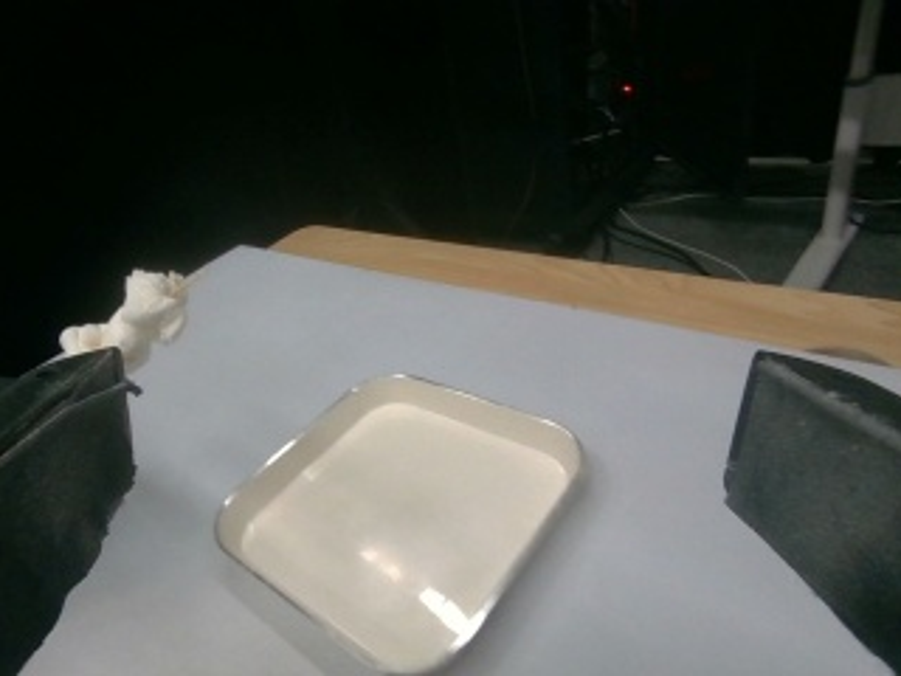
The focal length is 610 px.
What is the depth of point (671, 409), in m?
0.327
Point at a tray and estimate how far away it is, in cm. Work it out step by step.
Pixel: (384, 522)
Endpoints: (314, 615), (476, 399)
Size in pixels = √((476 - 314)² + (615 - 399)²) = 270 px
True size ≈ 14.3 cm
Distance from the camera = focal length × true size / size in pixels = 610 × 14.3 / 270 = 32.3 cm
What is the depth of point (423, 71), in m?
1.503
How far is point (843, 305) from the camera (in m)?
0.390
